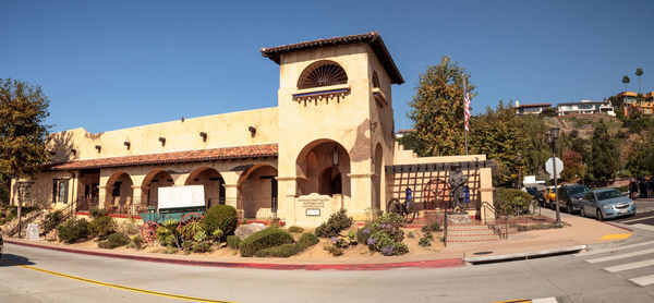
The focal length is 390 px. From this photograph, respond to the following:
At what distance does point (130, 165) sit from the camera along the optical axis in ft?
84.6

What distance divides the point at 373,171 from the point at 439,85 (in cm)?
1519

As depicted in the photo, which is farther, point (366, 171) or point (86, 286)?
point (366, 171)

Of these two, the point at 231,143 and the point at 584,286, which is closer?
the point at 584,286

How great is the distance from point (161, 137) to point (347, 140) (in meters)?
14.6

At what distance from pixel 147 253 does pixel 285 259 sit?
735 centimetres

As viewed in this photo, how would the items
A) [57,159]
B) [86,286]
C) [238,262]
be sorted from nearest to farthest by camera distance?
1. [86,286]
2. [238,262]
3. [57,159]

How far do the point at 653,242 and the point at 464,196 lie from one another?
8792mm

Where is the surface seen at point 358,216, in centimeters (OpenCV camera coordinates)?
(143, 299, 1819)

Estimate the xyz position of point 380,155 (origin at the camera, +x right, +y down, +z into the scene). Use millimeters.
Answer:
(2872, 203, 21016)

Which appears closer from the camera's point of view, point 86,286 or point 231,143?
point 86,286

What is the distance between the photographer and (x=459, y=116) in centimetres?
3122

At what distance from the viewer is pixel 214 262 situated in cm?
1452

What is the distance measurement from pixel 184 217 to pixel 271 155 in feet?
17.7

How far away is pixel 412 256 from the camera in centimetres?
1298

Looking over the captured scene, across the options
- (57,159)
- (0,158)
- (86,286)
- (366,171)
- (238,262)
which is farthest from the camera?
(57,159)

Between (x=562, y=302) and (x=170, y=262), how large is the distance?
13564 mm

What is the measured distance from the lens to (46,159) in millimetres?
30078

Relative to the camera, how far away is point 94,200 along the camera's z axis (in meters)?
28.9

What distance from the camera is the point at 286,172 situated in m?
19.9

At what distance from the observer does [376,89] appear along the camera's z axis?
19.5 meters

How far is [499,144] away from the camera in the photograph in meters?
33.1

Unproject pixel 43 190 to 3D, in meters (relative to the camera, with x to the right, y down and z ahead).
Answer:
(-23.13, 3.15, 32.16)
